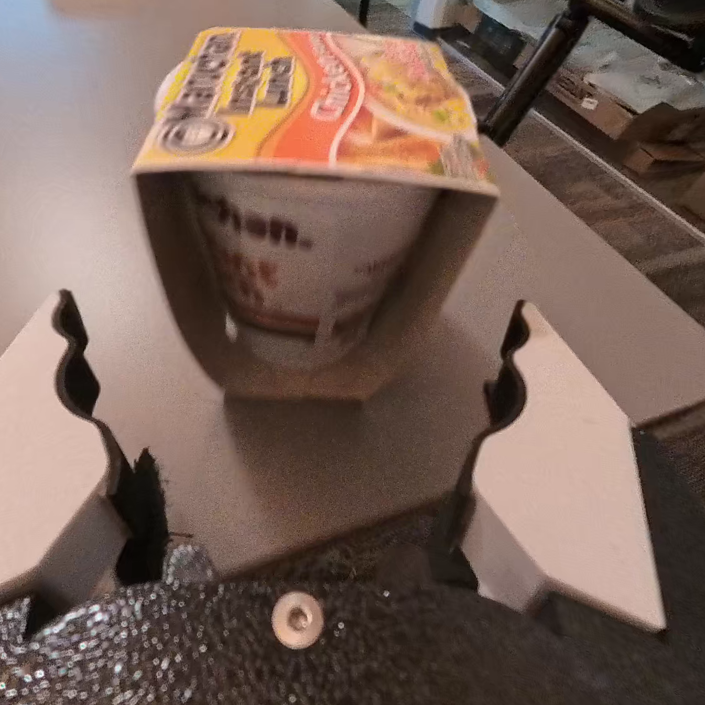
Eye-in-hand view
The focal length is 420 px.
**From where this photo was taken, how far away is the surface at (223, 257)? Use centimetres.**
13.0 cm

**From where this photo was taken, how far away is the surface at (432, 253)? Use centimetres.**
13.3 cm

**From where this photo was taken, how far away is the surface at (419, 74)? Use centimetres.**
13.1 cm

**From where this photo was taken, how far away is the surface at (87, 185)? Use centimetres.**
23.9 cm

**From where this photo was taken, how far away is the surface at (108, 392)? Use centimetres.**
17.0 cm

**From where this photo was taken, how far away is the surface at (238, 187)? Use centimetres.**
10.2 cm

